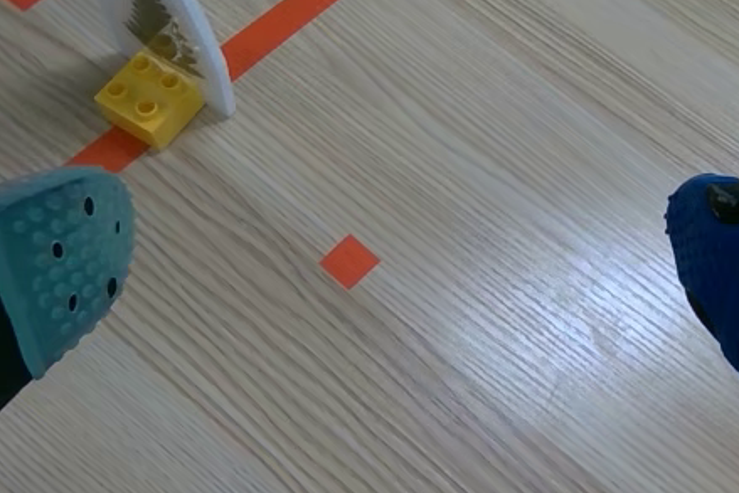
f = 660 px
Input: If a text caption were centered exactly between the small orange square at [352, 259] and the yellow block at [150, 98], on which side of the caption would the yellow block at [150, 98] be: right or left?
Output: left
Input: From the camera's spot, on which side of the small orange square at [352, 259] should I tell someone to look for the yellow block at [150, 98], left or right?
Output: left
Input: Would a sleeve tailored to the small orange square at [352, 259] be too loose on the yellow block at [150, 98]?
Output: no
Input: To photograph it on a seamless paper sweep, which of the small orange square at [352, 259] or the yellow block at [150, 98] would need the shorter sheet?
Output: the small orange square
